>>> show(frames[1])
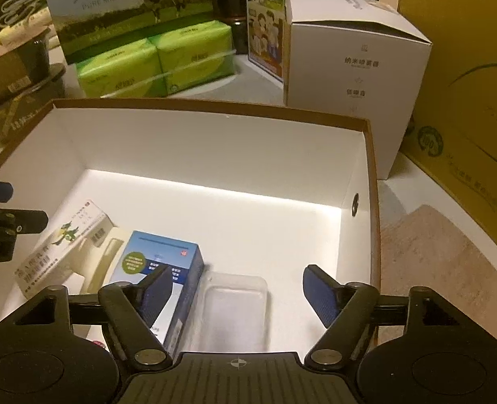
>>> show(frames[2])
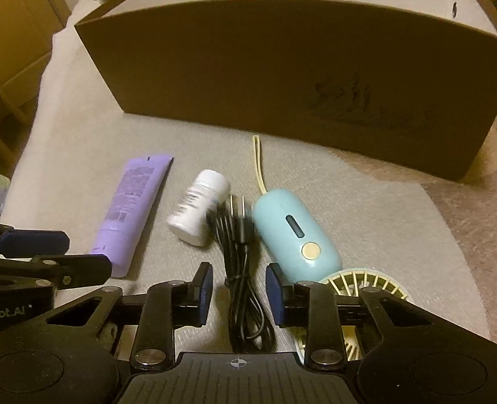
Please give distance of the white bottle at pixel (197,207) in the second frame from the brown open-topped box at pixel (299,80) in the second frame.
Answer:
about 10.6 cm
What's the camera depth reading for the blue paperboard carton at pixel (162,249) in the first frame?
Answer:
about 24.7 cm
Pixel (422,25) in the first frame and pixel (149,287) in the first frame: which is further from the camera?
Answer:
pixel (422,25) in the first frame
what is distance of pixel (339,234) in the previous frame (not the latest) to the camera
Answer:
about 29.6 cm
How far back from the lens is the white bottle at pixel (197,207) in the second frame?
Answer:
about 19.0 cm
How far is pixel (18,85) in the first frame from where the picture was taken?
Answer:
about 38.6 cm
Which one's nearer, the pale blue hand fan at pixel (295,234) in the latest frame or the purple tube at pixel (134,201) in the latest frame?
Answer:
the pale blue hand fan
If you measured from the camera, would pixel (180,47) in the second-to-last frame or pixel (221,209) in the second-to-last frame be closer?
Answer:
pixel (221,209) in the second-to-last frame
